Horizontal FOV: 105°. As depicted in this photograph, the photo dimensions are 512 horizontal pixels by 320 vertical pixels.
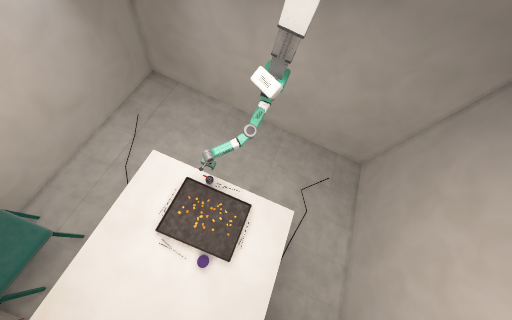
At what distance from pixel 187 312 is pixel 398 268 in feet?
6.02

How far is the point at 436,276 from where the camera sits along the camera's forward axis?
4.902 feet

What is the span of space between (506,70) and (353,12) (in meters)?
1.26

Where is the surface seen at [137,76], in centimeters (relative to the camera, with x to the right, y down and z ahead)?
(-166.2, -117.1, 276.8)

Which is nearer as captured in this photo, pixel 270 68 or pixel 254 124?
pixel 270 68

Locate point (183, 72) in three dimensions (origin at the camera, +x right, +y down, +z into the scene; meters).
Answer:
(-1.037, -1.251, 2.822)

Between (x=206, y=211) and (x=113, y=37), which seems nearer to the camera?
(x=206, y=211)

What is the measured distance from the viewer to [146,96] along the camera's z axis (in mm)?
2814

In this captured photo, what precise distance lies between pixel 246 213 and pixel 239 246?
26.8 cm

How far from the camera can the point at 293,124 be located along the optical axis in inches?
114.74

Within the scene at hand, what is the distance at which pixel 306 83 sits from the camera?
225.3 cm

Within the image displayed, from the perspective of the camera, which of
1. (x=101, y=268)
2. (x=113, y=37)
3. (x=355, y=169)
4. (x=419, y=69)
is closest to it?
(x=101, y=268)

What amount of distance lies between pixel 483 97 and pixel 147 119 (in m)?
3.59

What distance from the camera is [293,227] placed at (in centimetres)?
250.2

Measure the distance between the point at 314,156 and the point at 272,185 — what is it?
0.84m

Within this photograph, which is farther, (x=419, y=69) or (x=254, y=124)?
(x=419, y=69)

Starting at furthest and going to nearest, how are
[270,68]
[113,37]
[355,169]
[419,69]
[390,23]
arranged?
1. [355,169]
2. [113,37]
3. [419,69]
4. [390,23]
5. [270,68]

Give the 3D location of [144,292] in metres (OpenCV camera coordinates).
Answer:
(-0.769, 0.914, 1.362)

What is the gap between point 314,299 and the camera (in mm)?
2226

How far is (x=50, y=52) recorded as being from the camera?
5.485ft

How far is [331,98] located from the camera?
7.551 ft

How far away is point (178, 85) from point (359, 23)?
2458 mm

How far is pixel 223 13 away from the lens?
192.7cm
